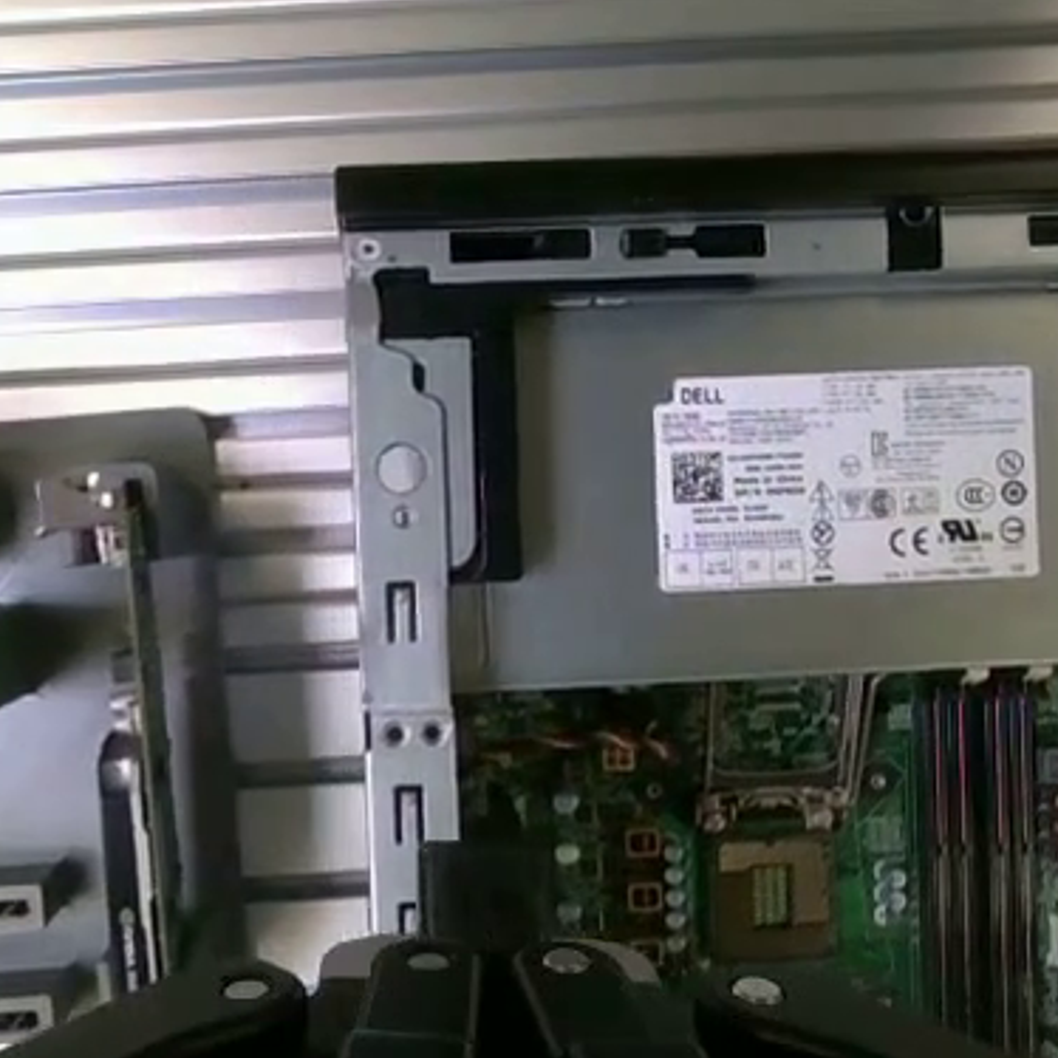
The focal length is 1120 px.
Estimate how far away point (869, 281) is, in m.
0.218
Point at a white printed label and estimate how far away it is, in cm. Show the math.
Pixel: (847, 482)
Edges: (653, 486), (1032, 472)
Span in the image = √((1032 − 653)² + (486 − 472)²) = 379 px
Actual span ≈ 7.7 cm
Distance = focal length × actual span / span in the image = 1120 × 7.7 / 379 = 22.8 cm
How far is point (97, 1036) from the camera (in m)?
0.097
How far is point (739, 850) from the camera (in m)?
0.367
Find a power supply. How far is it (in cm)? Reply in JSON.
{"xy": [595, 618], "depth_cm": 22.3}
